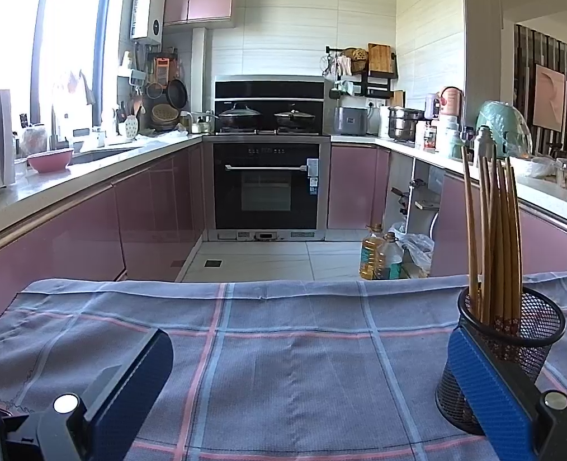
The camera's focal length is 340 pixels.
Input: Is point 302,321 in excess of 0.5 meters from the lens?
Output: no
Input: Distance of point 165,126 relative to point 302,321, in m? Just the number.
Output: 2.547
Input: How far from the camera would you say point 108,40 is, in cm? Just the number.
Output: 184.7
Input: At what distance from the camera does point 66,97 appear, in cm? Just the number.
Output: 118.6
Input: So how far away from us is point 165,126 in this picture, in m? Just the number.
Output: 2.531
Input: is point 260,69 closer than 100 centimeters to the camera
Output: no
